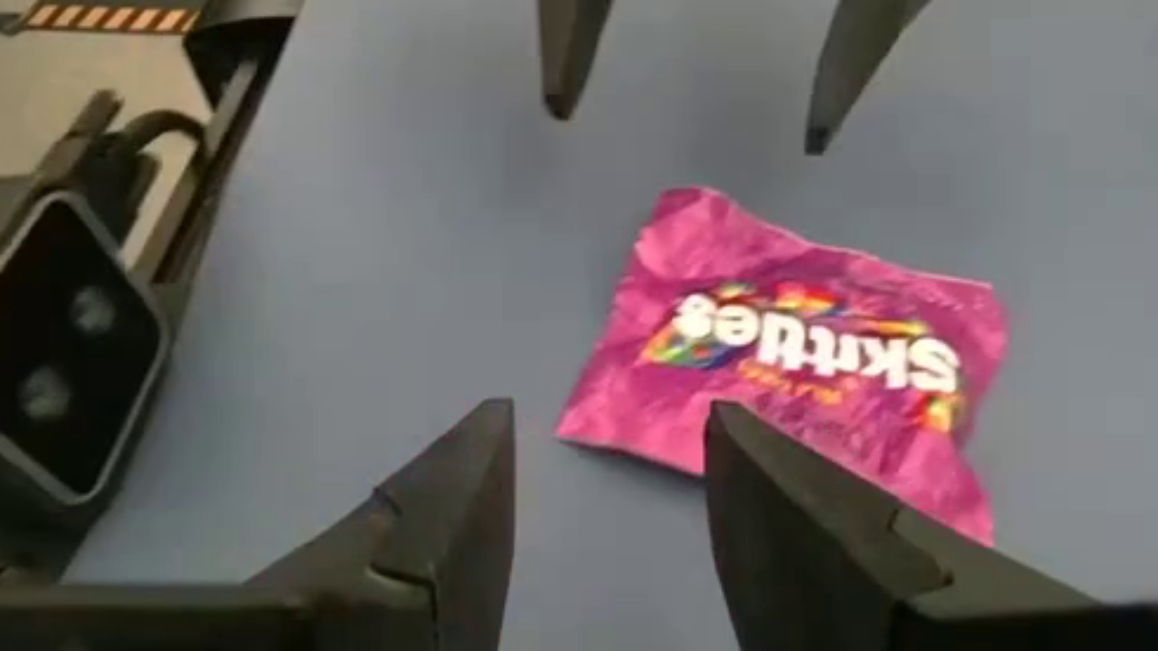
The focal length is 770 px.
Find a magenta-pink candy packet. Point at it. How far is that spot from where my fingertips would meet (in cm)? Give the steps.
Where the fingertips would meet: pixel (620, 425), depth ≈ 10.9 cm
Magenta-pink candy packet: pixel (767, 319), depth ≈ 16.2 cm
Forward = object depth - fingertip depth = 16.2 - 10.9 = 5.3 cm
Right of the fingertips ≈ 3.6 cm
Down from the fingertips ≈ -1.3 cm
Straight-line distance = √(forward² + right² + down²) = √(5.3² + 3.6² + (-1.3)²) = 6.5 cm
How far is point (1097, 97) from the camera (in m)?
0.22
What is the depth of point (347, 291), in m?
0.18
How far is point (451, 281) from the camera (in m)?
0.18
